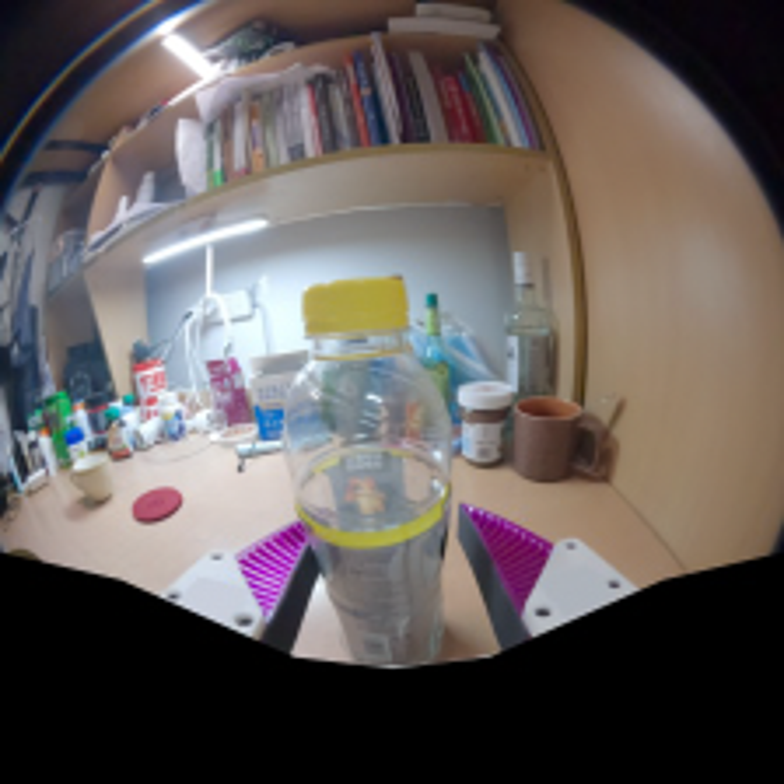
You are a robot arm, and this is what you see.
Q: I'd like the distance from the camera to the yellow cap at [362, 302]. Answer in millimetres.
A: Roughly 99 mm.
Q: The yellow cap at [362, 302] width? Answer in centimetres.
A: Roughly 1.7 cm.
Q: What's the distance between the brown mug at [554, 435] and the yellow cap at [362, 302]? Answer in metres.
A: Roughly 0.342 m.
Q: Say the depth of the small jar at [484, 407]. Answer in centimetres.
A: Roughly 40.7 cm.
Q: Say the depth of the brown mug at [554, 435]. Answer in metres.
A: Roughly 0.350 m.
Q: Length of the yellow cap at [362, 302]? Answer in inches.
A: Roughly 1.4 in.
